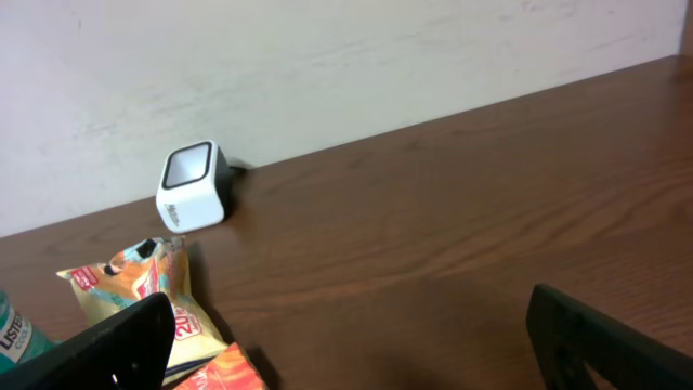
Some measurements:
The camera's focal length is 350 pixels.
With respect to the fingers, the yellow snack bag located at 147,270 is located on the left.
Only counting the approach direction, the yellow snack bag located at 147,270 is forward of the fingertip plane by 234 mm.
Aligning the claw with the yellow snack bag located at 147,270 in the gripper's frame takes 212 mm left and 160 mm down.
